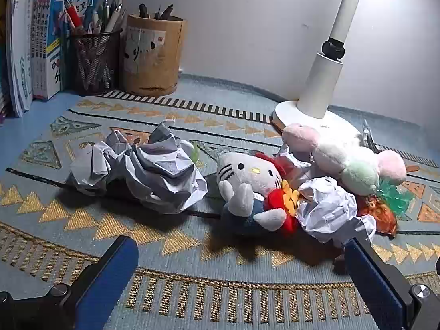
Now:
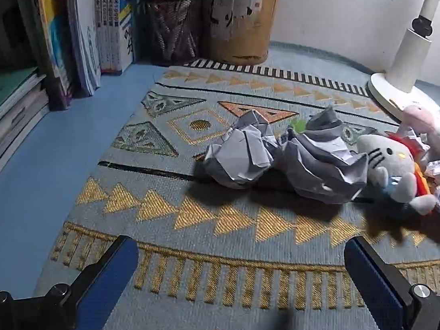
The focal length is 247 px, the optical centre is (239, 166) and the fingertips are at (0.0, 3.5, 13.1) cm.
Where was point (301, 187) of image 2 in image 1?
[139, 196]
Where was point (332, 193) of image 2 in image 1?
[161, 202]
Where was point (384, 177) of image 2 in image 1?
[226, 191]
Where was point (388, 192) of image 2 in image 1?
[227, 206]
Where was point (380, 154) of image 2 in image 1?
[229, 170]
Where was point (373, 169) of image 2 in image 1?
[218, 183]
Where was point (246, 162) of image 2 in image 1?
[88, 170]
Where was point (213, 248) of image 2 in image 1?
[59, 240]
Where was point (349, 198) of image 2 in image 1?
[178, 208]
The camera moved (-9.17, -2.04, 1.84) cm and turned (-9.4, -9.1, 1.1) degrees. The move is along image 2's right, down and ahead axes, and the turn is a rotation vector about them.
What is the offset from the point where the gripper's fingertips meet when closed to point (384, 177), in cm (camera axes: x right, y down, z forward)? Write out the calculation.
Match in image 1: (226, 191)
Lens distortion: too large to triangulate
Depth by eye ≈ 16.5 cm
Right of the camera ≈ 11.1 cm
Down from the camera ≈ 0.9 cm
From the fingertips = (right, down, depth) - fingertips = (11.1, 0.9, 16.5) - (0.0, 3.5, 13.1) = (11.1, -2.6, 3.4) cm
Between the fingers? no
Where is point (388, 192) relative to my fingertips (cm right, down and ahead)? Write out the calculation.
Match in image 1: (227, 206)
Lens distortion: too large to triangulate
Depth by eye ≈ 16.1 cm
Right of the camera ≈ 11.3 cm
Down from the camera ≈ 2.0 cm
From the fingertips = (right, down, depth) - fingertips = (11.3, 2.0, 16.1) - (0.0, 3.5, 13.1) = (11.3, -1.5, 3.0) cm
Between the fingers? no
